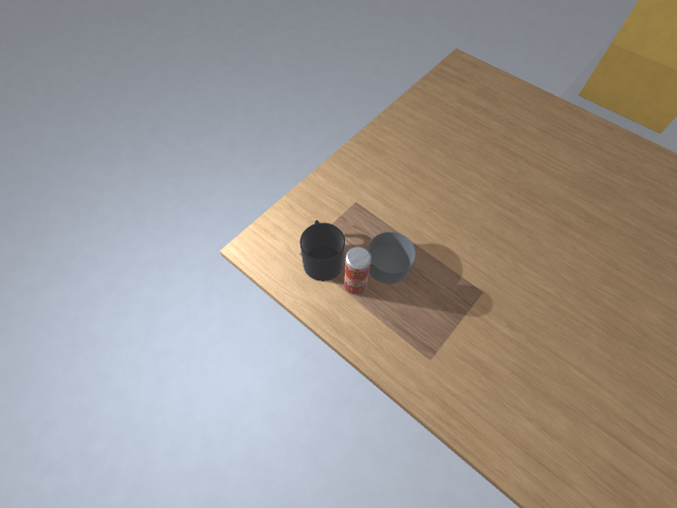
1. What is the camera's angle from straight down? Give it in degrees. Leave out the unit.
30
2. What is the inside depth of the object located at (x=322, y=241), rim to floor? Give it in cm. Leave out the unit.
10
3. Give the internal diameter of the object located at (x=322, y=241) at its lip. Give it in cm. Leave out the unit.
9
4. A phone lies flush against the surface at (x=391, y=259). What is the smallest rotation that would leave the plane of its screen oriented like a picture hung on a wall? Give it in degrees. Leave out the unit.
90
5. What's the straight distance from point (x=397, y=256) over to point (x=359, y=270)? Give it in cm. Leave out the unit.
19
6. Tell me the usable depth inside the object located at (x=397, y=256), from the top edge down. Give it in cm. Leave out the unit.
6
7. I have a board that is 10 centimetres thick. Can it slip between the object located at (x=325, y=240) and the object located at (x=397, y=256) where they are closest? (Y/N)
N.
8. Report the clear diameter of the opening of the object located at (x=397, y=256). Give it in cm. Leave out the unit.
11
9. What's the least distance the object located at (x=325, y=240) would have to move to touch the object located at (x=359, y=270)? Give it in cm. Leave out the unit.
2
